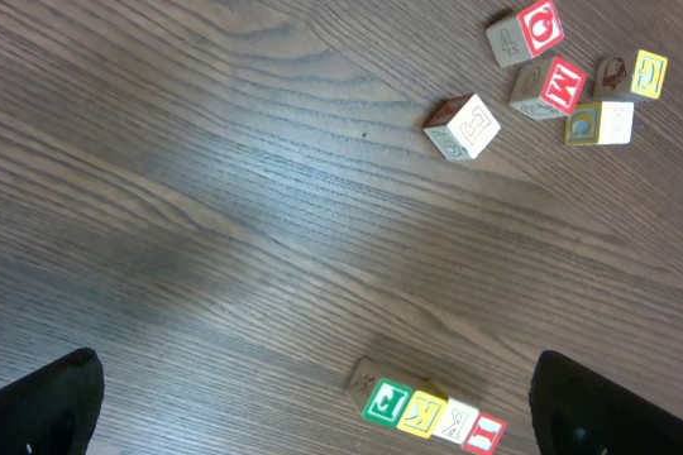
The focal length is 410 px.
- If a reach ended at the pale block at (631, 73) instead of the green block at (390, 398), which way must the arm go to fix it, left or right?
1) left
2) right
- 1) left
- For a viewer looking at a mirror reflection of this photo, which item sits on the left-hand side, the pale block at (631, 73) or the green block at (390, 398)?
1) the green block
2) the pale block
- 2) the pale block
